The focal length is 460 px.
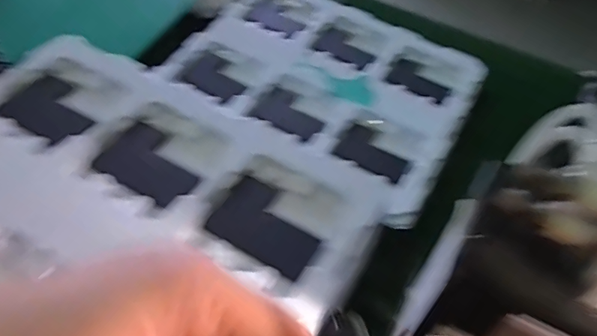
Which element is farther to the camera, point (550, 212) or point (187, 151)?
point (187, 151)

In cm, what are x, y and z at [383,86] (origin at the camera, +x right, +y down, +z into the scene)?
(10.0, -9.5, 53.8)

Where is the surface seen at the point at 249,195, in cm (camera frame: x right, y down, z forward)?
(-3.5, 1.9, 32.6)

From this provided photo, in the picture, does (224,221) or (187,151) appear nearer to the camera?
(224,221)

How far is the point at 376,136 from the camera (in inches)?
19.34

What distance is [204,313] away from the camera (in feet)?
0.44

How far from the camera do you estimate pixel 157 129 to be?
35.9cm

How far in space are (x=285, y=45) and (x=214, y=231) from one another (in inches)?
13.06

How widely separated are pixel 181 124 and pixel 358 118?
0.698ft

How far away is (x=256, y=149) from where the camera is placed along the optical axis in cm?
34.7

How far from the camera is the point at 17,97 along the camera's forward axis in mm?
367

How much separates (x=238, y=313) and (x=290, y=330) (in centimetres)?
1.8

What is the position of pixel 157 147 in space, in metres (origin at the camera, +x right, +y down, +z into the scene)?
(-0.107, -0.016, 0.348)

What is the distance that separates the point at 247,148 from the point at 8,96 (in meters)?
0.20

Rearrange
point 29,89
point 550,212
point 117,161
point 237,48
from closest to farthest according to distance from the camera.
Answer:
1. point 550,212
2. point 117,161
3. point 29,89
4. point 237,48

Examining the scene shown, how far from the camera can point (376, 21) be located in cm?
61.5

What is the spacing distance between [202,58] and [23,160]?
27.1cm

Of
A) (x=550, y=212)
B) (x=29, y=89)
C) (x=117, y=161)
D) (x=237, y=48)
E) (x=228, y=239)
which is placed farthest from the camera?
(x=237, y=48)

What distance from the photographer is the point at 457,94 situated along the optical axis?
54.9 cm

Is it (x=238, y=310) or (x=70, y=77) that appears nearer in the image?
(x=238, y=310)

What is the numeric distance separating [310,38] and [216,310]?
1.607 feet

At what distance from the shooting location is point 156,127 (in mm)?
360

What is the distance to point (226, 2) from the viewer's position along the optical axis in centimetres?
60.2
